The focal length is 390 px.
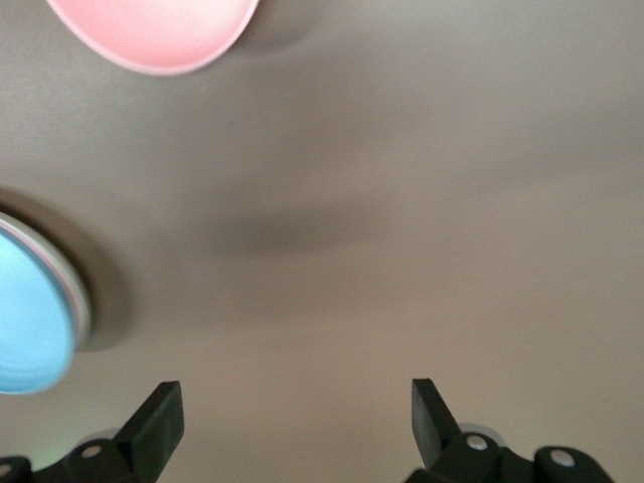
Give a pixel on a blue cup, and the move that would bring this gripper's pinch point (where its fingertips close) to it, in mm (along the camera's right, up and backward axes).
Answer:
(31, 323), offset (-283, -21, -223)

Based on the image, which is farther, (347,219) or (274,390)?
(274,390)

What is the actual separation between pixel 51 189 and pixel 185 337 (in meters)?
0.192

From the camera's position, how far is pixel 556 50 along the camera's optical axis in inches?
9.79

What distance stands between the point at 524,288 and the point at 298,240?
7.96 inches

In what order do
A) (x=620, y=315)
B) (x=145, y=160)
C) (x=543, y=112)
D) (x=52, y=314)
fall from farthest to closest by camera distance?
(x=52, y=314) → (x=620, y=315) → (x=145, y=160) → (x=543, y=112)

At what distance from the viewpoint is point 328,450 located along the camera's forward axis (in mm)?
487

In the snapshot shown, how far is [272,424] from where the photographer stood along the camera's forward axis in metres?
0.474

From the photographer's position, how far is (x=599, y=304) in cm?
33.8

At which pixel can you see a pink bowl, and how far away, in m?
(151,31), 0.251 m

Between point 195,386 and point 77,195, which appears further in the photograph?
point 195,386

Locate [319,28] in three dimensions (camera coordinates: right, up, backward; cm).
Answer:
(-0.3, 14.3, -25.8)

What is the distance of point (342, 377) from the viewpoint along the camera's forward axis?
0.420 m

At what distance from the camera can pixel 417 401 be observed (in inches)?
5.46

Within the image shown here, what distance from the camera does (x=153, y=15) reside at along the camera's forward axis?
0.823ft

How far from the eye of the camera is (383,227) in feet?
1.071

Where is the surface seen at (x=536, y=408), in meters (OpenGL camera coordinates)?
(0.226, -0.175, -0.410)

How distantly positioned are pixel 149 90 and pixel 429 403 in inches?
11.34

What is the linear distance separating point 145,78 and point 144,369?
1.067ft
